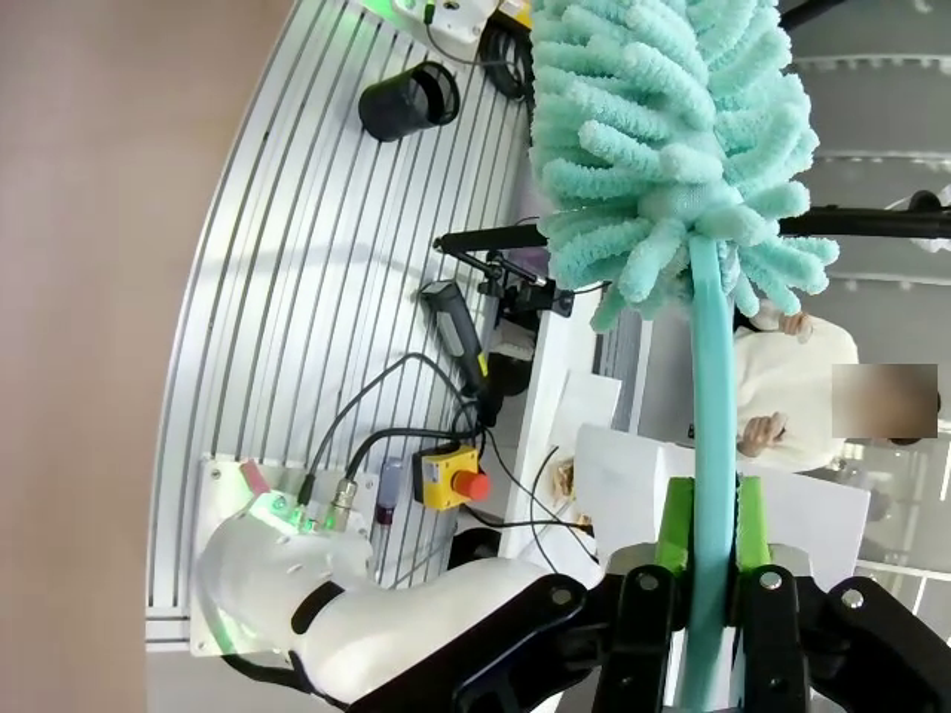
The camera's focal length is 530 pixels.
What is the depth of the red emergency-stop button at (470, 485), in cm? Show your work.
Real span ~ 4.9 cm
Edge pixels: (452, 485), (489, 485)
Apparent span = 489 - 452 = 37 px
Distance = focal length * real span / apparent span = 530 * 4.9 / 37 = 70.2 cm
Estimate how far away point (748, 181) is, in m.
0.123
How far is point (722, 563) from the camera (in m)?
0.111
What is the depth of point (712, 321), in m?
0.121
